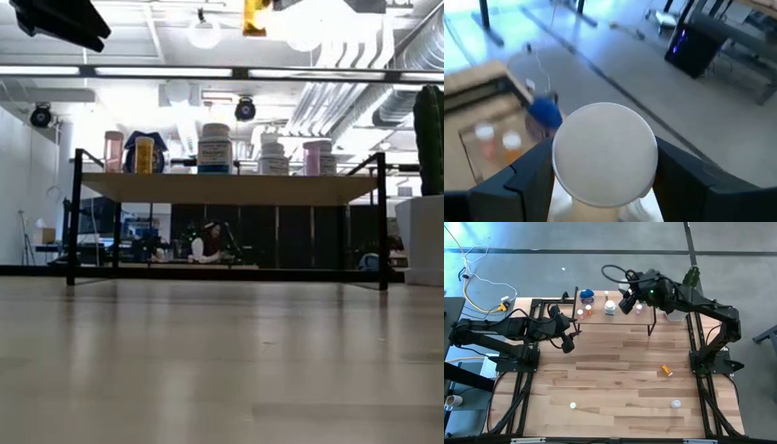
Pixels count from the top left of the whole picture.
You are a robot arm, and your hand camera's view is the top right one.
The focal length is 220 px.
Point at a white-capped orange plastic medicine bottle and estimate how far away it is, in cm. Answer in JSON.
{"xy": [605, 156], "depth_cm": 9.1}
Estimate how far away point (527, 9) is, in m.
2.987
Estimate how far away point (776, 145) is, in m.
2.012
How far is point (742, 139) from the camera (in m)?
1.981
